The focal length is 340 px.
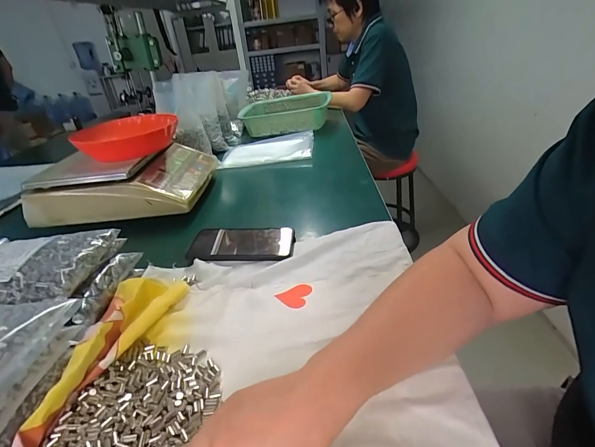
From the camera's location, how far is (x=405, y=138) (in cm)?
156.2

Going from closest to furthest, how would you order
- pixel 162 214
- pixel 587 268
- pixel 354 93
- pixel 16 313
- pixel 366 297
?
pixel 587 268 < pixel 16 313 < pixel 366 297 < pixel 162 214 < pixel 354 93

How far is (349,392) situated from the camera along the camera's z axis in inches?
9.29

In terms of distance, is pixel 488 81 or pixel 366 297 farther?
pixel 488 81

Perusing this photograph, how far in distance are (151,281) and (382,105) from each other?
1178 mm

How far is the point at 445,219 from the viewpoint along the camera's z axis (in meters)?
1.72

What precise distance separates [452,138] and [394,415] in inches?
59.81

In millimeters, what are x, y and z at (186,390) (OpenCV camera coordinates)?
(-107, 161, 328)

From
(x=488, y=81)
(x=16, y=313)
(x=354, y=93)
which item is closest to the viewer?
(x=16, y=313)

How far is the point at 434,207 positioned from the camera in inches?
66.18

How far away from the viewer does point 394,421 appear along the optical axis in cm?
28.2

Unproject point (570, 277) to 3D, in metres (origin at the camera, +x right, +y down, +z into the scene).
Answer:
(0.191, 0.038, 0.237)

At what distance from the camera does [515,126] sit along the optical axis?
1665mm

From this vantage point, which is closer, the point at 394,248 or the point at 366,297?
the point at 366,297

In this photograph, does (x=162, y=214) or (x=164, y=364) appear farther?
(x=162, y=214)

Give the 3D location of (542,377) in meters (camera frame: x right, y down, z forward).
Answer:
(0.353, 0.221, 0.488)

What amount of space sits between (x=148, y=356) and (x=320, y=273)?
0.23 m

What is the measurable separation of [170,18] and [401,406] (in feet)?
5.53

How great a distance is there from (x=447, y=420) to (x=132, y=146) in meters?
0.70

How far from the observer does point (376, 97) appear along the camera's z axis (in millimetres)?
1285

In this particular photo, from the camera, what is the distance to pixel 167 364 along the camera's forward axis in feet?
1.18

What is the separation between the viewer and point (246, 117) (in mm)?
1072

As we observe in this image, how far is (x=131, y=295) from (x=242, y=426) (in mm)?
247
